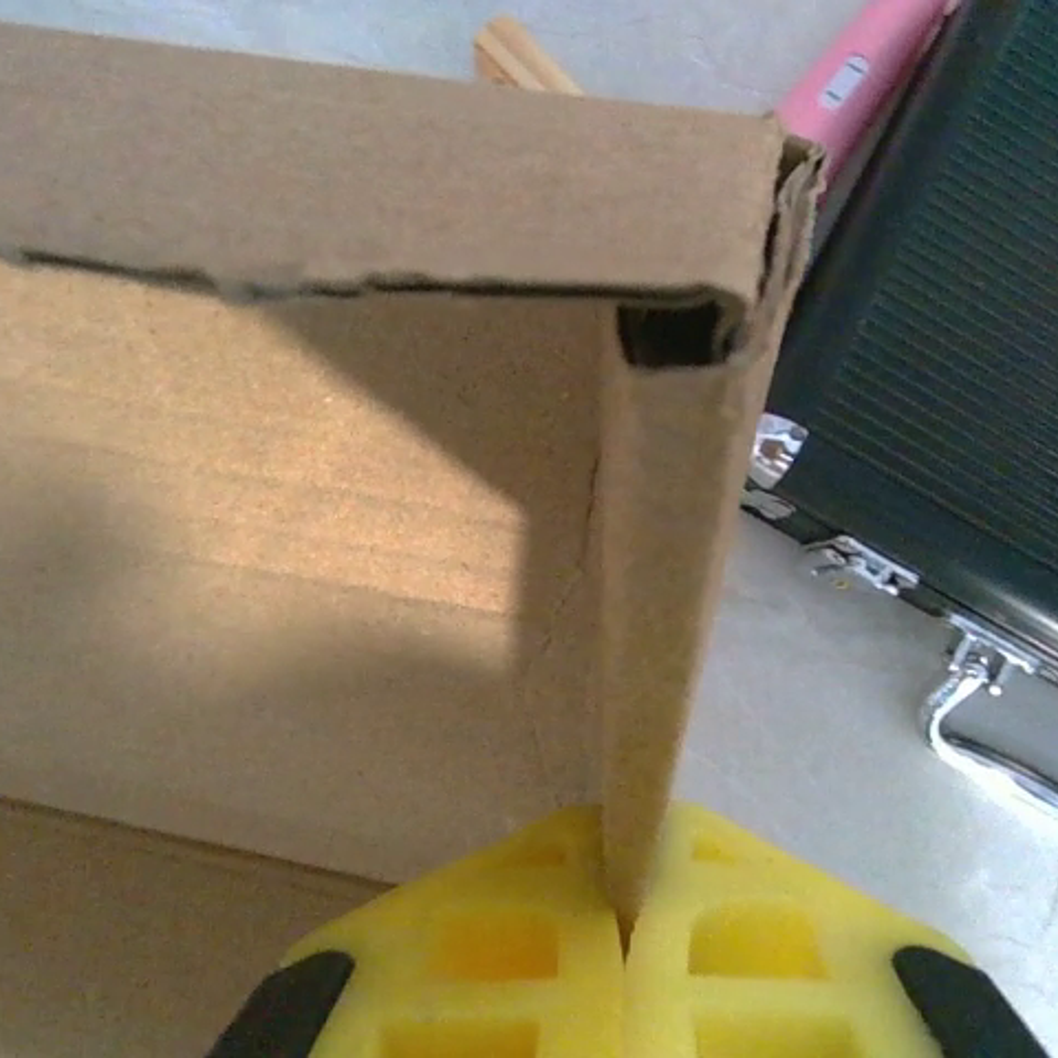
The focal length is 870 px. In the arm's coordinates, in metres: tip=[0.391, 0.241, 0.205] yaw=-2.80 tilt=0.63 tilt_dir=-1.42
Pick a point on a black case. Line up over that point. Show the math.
Black case: pixel (1048, 380)
Going straight down, the gripper lands at: (552, 752)
Error right in the image ≈ 0.136 m
Error up in the image ≈ 0.096 m
Image right, in the arm's axes = (cos(yaw), sin(yaw)) = (cos(-2.80), sin(-2.80)) = (-0.942, -0.335)
Image up, in the arm's axes = (-sin(yaw), cos(yaw)) = (0.335, -0.942)
Move = error right × image right + error up × image up = 0.136 × (-0.942, -0.335) + 0.096 × (0.335, -0.942) = (-0.096, -0.136) m
Goal = tip + move = (0.391, 0.241) + (-0.096, -0.136) = (0.295, 0.105) m
Length of the move = √((-0.096)² + (-0.136)²) = 0.166 m
Lined up to begin with (within 0.02 m)? 0.166 ≥ 0.02, so no
